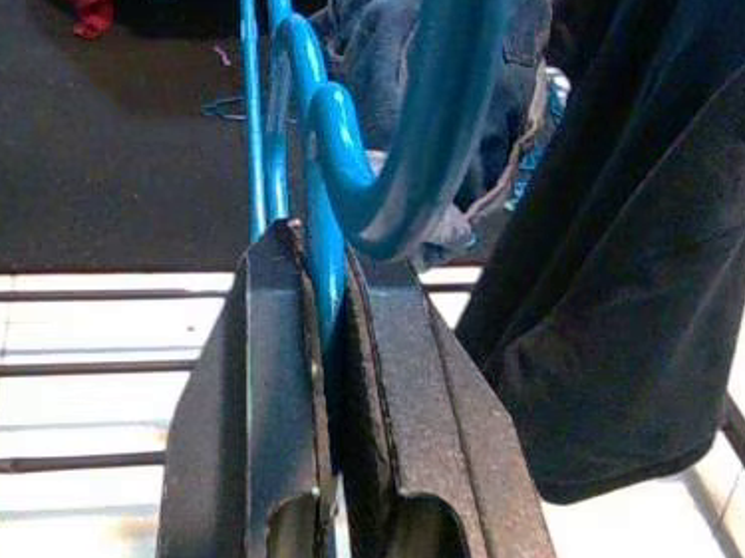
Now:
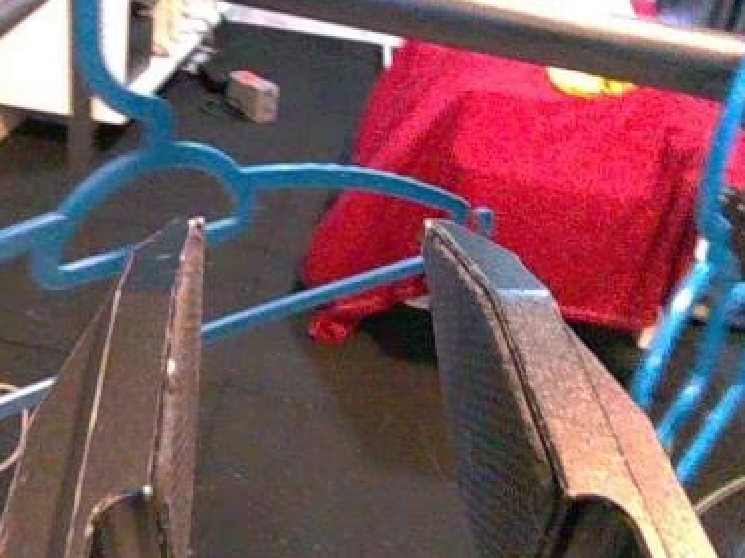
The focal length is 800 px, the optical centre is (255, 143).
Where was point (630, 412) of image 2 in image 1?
on the gripper
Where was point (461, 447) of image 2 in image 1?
on the gripper
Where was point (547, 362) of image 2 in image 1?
on the gripper
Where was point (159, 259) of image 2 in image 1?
on the gripper
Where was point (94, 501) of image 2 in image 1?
on the gripper
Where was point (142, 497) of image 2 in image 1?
on the gripper
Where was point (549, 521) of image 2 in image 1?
on the gripper
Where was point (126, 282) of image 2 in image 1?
on the gripper
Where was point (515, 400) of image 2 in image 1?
on the gripper
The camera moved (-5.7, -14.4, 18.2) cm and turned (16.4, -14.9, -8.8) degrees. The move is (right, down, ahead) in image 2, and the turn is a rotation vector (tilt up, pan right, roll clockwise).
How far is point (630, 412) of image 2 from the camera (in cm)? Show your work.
Match in image 1: it moves with the camera, so can't triangulate
Estimated depth: about 7.4 cm
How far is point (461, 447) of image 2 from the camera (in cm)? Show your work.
Match in image 1: it moves with the camera, so can't triangulate
Estimated depth: about 8.7 cm
